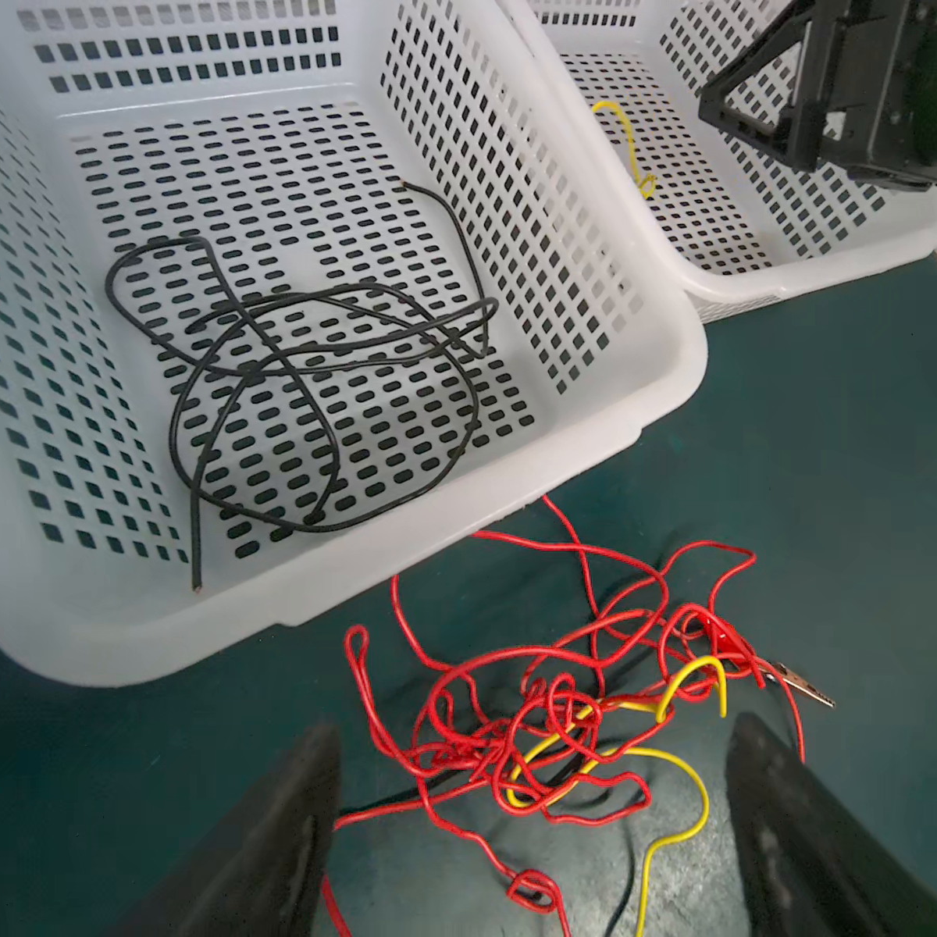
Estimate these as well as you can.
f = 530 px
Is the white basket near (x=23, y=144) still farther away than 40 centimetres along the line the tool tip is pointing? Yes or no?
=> No
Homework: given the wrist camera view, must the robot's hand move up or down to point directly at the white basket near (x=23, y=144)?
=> Up
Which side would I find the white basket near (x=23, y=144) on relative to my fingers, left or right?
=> Left
